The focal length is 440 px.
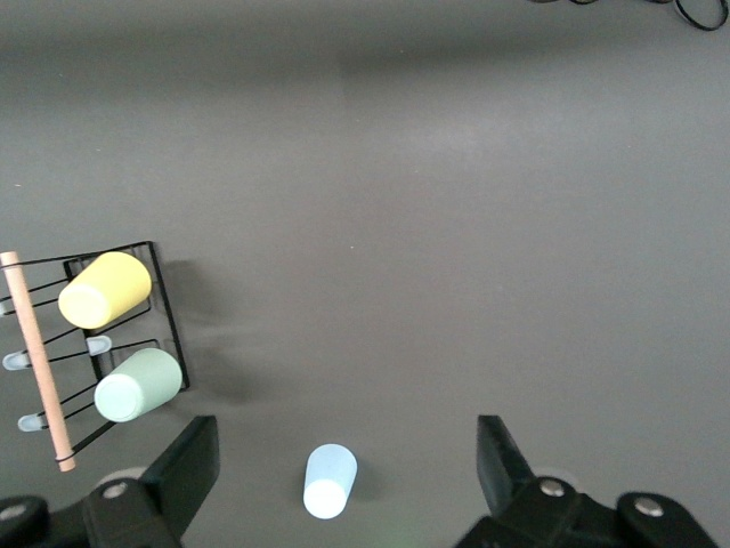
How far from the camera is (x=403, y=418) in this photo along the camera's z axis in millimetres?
660

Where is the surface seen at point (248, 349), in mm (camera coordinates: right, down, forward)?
(-177, 110, 653)

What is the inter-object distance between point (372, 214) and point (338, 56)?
218 millimetres

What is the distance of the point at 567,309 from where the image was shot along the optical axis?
0.634 metres

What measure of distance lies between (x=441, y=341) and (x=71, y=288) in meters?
0.477

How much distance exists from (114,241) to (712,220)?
85.2 centimetres

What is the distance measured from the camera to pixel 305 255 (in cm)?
63.2

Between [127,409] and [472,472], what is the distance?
489 millimetres

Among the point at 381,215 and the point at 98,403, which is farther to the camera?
the point at 381,215

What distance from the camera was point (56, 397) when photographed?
1.630ft

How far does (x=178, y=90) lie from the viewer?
608 millimetres

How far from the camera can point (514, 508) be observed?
0.100 meters

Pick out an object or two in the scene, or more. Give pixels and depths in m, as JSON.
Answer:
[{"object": "black cup holder", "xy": [126, 343], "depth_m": 0.658}, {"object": "blue cup", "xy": [329, 481], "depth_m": 0.588}]

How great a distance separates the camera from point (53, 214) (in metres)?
0.634

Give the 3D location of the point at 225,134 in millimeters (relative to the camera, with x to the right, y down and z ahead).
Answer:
(-199, -197, 613)

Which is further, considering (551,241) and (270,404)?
(270,404)

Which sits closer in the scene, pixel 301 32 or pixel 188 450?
pixel 188 450

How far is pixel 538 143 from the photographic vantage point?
0.605 m
